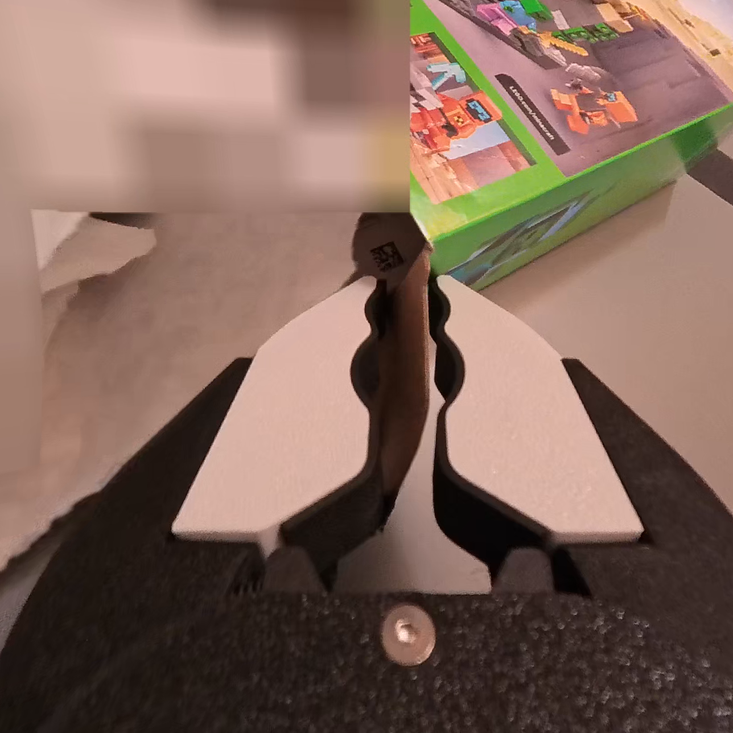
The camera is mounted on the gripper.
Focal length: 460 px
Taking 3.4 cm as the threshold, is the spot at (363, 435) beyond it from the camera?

yes

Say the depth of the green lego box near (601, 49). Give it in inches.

About 6 in.

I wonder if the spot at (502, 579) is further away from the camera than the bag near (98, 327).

no

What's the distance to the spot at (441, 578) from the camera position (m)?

Approximately 0.18 m.

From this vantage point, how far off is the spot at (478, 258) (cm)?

It's 14 cm away.

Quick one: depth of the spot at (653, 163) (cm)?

The depth is 17 cm.

